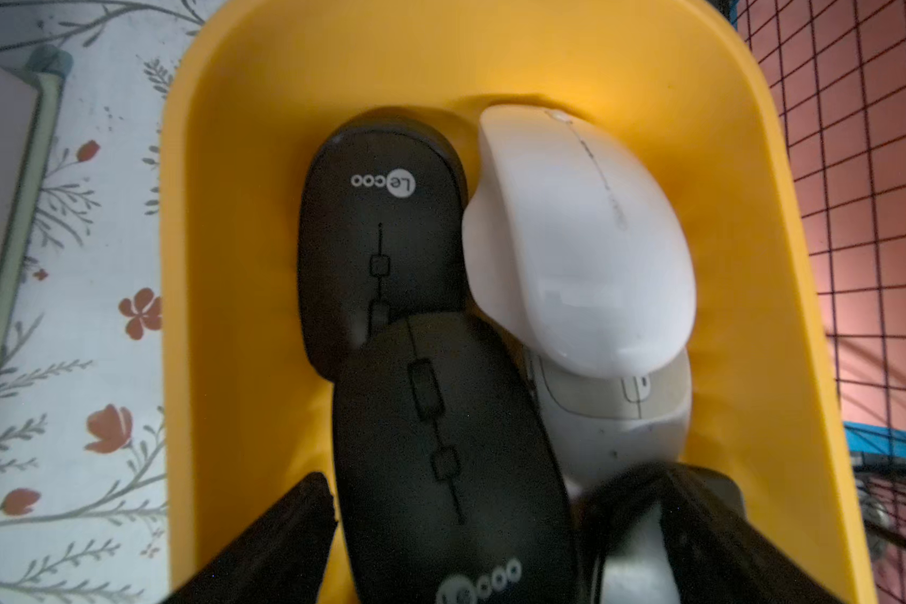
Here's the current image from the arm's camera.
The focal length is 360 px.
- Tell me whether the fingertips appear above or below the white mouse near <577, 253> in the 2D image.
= below
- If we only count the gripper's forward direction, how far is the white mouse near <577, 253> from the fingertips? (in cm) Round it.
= 3
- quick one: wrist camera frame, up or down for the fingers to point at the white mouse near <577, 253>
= up
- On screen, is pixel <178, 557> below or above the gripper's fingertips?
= below
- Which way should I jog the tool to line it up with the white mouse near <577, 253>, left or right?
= right
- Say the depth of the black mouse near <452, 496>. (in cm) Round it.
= 9
